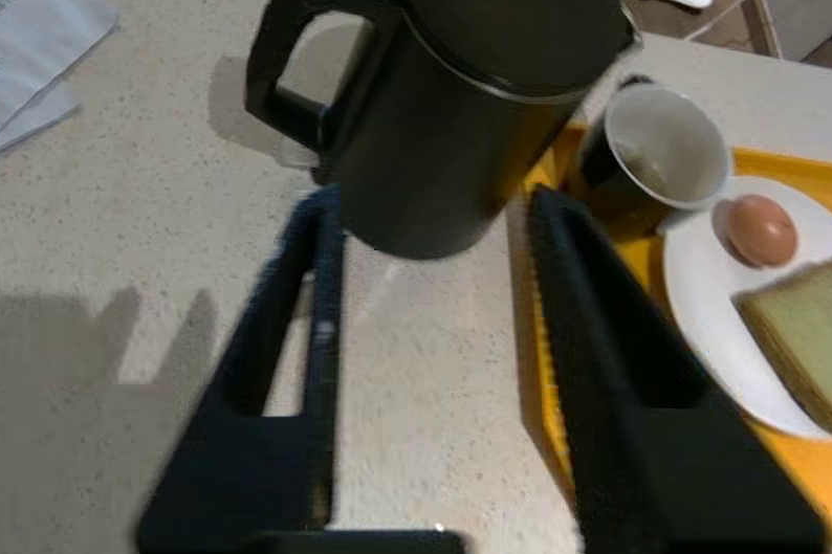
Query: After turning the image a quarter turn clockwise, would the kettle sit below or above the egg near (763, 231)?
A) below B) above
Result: B
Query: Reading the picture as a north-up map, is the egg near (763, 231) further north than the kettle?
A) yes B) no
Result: B
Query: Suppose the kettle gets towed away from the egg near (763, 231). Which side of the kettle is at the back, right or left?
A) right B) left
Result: A
